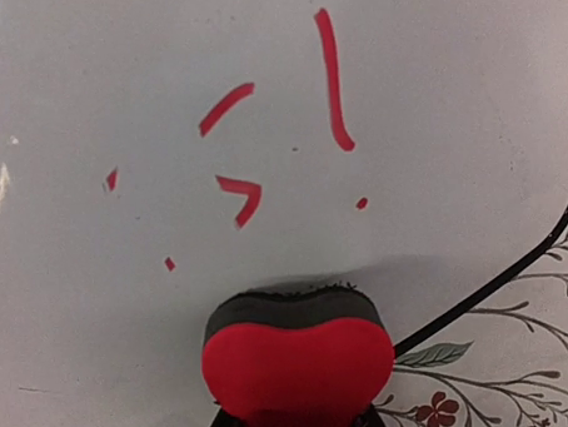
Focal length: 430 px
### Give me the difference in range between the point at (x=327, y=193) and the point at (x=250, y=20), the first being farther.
Around 0.9 inches.

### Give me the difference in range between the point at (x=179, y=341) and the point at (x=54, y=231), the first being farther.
Around 0.9 inches.

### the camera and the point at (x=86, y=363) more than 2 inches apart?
Yes.

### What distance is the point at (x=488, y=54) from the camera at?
Around 3.2 inches.

